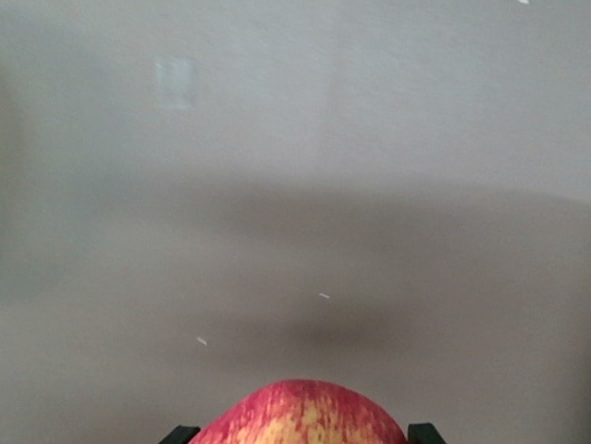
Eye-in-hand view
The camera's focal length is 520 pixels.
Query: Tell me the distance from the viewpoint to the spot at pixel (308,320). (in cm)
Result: 35.0 cm
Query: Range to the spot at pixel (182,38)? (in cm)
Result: 31.9 cm
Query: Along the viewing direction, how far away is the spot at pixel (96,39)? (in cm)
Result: 32.2 cm
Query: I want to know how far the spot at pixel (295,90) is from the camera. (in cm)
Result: 32.1 cm
